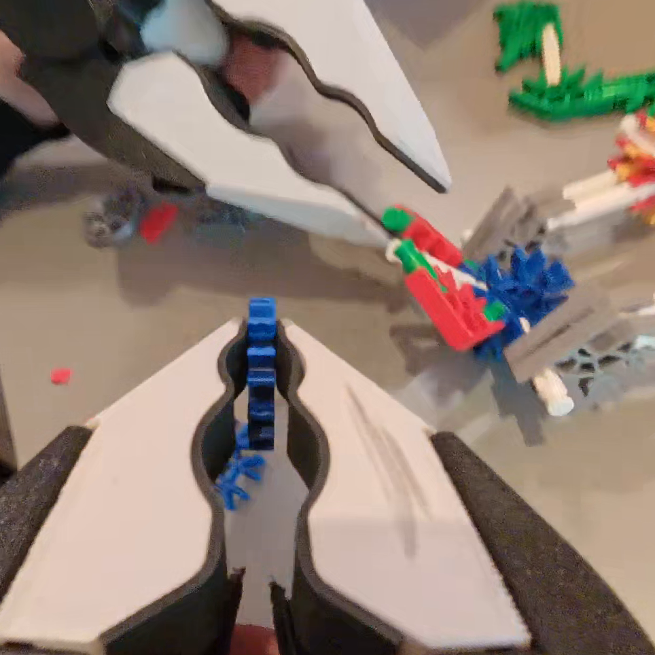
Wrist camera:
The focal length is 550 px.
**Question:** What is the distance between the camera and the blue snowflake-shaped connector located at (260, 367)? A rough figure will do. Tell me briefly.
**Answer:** Roughly 125 millimetres.

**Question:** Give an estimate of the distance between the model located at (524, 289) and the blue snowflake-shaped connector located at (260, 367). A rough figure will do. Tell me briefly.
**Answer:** Best guess: 82 millimetres.

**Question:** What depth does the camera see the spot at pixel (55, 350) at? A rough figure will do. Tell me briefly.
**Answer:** About 255 millimetres from the camera.

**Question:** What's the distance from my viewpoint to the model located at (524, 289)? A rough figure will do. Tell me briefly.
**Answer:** Maybe 163 millimetres.

